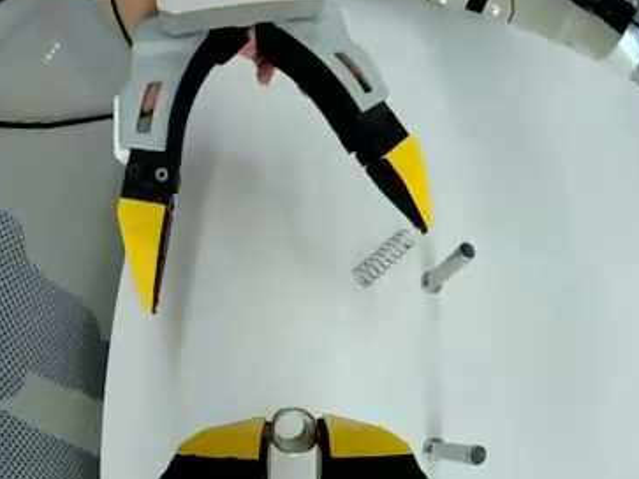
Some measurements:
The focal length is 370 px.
depth from camera for the spot at pixel (238, 125)
(Unit: m) Round it. 0.31
Need to know if the spot at pixel (585, 344) is further from the camera than the spot at pixel (481, 143). Reply YES or NO. NO.
Camera-to-spot at pixel (423, 430) range, in m? Round it. 0.22
At what distance from the camera does the spot at pixel (161, 164) appear, in m? Round it. 0.14
Which one is less deep in the scene, the spot at pixel (506, 238) or the spot at pixel (502, 67)? spot at pixel (506, 238)
How far is the spot at pixel (585, 344) away from the spot at pixel (502, 67), in m? Round it. 0.37
